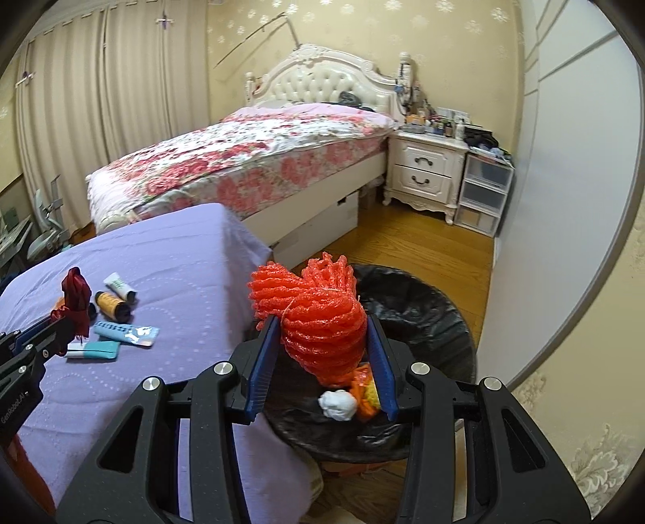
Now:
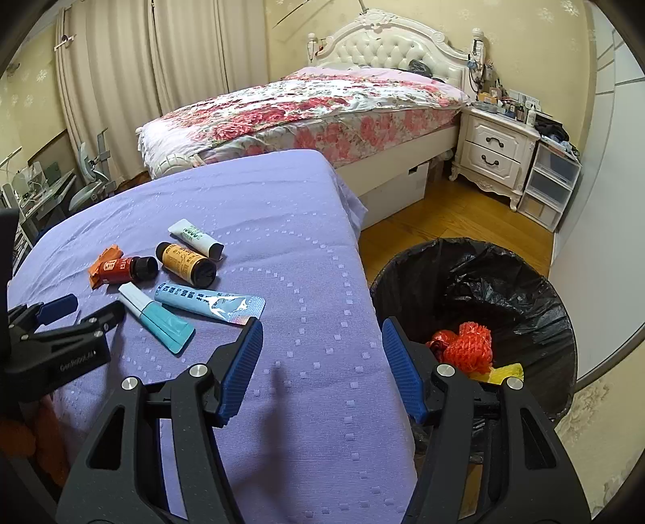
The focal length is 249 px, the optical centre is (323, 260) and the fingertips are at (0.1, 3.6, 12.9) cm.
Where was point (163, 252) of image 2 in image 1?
[98, 299]
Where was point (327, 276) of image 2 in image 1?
[197, 310]
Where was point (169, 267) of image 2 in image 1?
[102, 309]
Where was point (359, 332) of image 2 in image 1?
[210, 346]
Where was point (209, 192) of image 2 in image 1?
[134, 248]
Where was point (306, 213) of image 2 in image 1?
[194, 262]
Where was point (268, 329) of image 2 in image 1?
[157, 347]
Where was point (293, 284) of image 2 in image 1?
[175, 317]
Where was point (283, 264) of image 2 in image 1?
[172, 303]
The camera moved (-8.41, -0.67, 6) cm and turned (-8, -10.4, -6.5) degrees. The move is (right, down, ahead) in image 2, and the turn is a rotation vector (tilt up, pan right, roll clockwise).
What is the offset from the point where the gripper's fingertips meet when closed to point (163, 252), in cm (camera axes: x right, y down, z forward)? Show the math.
Same point in image 1: (98, 299)
Lens distortion: too large to triangulate
Depth by eye ≈ 18.0 cm
Right of the camera ≈ -13.6 cm
Down from the camera ≈ -0.6 cm
Offset = (right, down, depth) - fingertips = (-13.6, -0.6, 18.0) - (0.1, 3.6, 12.9) = (-13.7, -4.2, 5.1) cm
Is that point where the fingertips would close? no
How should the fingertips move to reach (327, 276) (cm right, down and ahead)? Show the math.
Same point in image 1: (197, 310)
Lens distortion: too large to triangulate
Depth by eye ≈ 17.2 cm
Right of the camera = (x - centre x) · depth / focal length = (327 - 323) · 17.2 / 249 = 0.3 cm
Down from the camera = (y - centre y) · depth / focal length = (276 - 260) · 17.2 / 249 = 1.1 cm
Offset = (right, down, depth) - fingertips = (0.3, 1.1, 17.2) - (0.1, 3.6, 12.9) = (0.2, -2.5, 4.3) cm
Is that point where the fingertips would close? no
